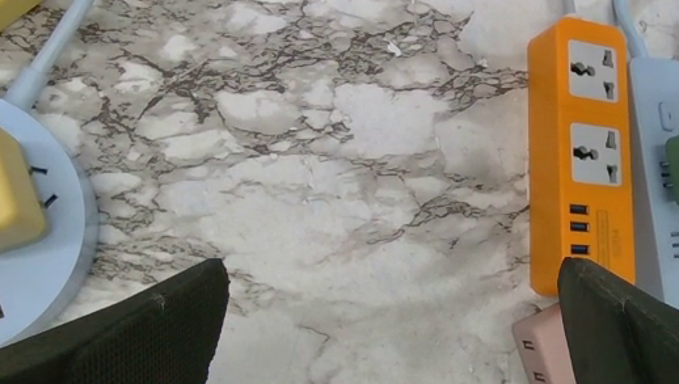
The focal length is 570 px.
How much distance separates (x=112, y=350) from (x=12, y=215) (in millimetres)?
119

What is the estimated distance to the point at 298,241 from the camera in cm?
28.7

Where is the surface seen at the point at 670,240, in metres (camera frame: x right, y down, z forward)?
(0.192, 0.028, 0.306)

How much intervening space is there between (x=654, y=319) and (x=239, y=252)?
21.4 cm

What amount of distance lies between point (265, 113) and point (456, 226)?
0.385ft

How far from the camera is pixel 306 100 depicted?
301 millimetres

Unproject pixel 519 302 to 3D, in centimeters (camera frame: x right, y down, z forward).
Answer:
(10.2, 6.2, 30.9)

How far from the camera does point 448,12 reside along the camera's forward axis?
0.329 m

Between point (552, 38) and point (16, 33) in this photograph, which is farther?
point (552, 38)

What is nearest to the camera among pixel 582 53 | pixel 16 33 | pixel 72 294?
pixel 72 294

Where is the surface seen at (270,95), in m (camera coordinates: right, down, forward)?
(-0.034, -0.049, 0.297)

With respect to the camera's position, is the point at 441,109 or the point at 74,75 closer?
the point at 74,75

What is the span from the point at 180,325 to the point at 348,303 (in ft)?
0.560

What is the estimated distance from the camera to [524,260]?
0.314m

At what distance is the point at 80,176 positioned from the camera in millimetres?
249

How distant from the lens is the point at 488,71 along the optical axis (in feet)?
1.080

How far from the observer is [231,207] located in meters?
0.283

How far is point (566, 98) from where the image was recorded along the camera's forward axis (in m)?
0.303

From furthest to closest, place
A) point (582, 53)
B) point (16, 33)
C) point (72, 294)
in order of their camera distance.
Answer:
1. point (582, 53)
2. point (16, 33)
3. point (72, 294)

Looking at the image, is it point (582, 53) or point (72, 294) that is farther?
point (582, 53)

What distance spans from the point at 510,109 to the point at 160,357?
0.266 m

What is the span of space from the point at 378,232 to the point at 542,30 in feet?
0.552

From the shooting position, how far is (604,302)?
10.8 cm
